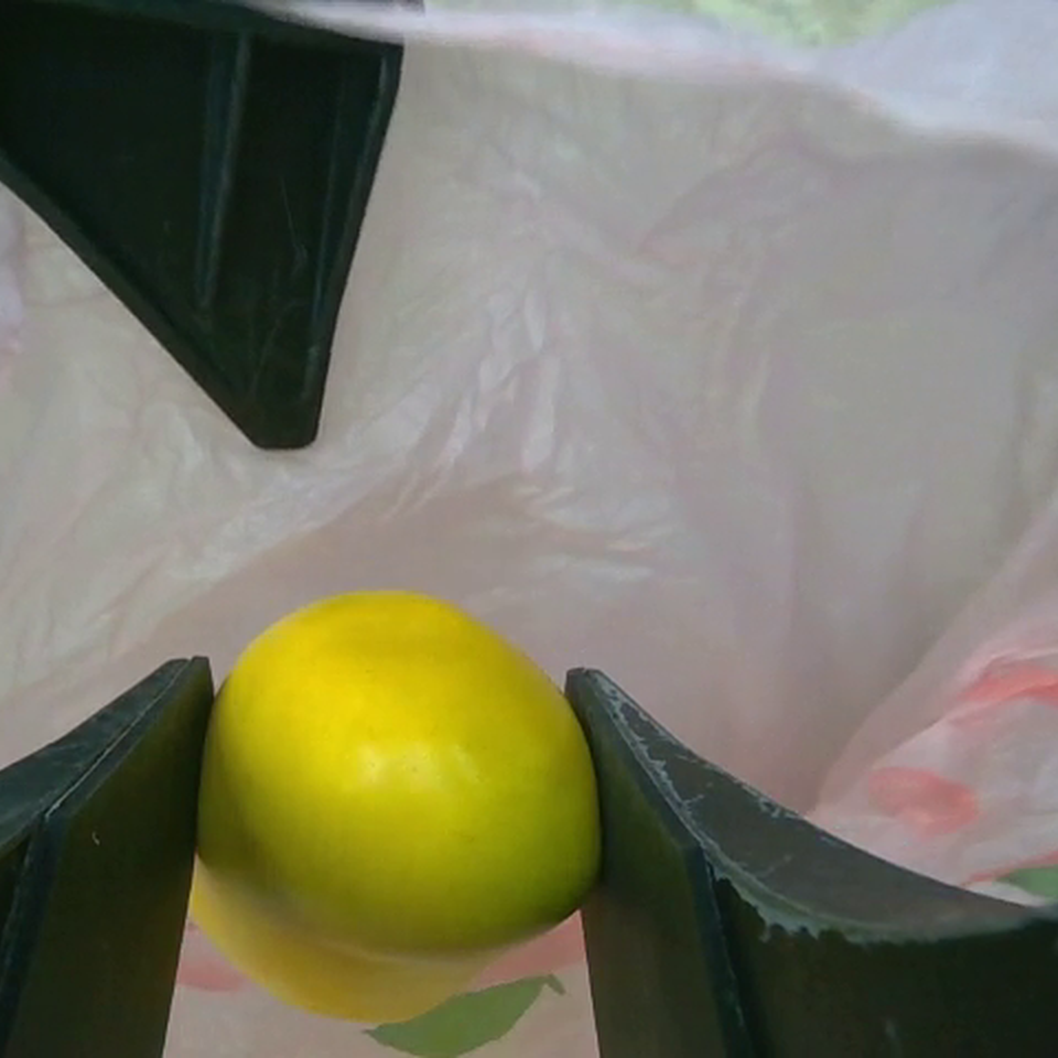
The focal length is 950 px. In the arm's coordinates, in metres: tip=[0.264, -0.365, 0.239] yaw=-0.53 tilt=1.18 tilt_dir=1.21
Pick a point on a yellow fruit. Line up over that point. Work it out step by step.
Yellow fruit: pixel (397, 781)
Spot straight below the gripper: (391, 692)
Gap right in the image ≈ 0.015 m
Gap up in the image ≈ -0.016 m
Image right, in the arm's axes = (cos(yaw), sin(yaw)) = (cos(-0.53), sin(-0.53)) = (0.863, -0.506)
Image up, in the arm's axes = (-sin(yaw), cos(yaw)) = (0.506, 0.863)
Move = gap right × image right + gap up × image up = 0.015 × (0.863, -0.506) + (-0.016) × (0.506, 0.863) = (0.005, -0.021) m
New position = tip + move = (0.264, -0.365) + (0.005, -0.021) = (0.269, -0.386) m
Distance to move = √(0.005² + (-0.021)²) = 0.022 m
Lined up already (within 0.02 m)? 0.022 ≥ 0.02, so no
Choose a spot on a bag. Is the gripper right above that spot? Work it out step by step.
Bag: pixel (845, 402)
Spot straight below the gripper: (391, 692)
Gap right in the image ≈ 0.076 m
Gap up in the image ≈ 0.075 m
Image right, in the arm's axes = (cos(yaw), sin(yaw)) = (cos(-0.53), sin(-0.53)) = (0.863, -0.506)
Image up, in the arm's axes = (-sin(yaw), cos(yaw)) = (0.506, 0.863)
Move = gap right × image right + gap up × image up = 0.076 × (0.863, -0.506) + 0.075 × (0.506, 0.863) = (0.104, 0.026) m
New position = tip + move = (0.264, -0.365) + (0.104, 0.026) = (0.368, -0.339) m
Distance to move = √(0.104² + 0.026²) = 0.107 m
Lined up (within 0.02 m)? 0.107 ≥ 0.02, so no
